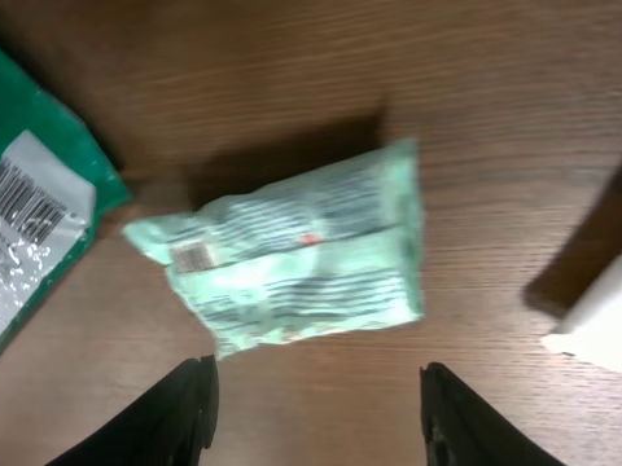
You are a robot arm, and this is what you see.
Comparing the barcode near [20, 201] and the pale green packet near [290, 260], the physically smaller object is the barcode.
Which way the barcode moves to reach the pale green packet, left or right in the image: right.
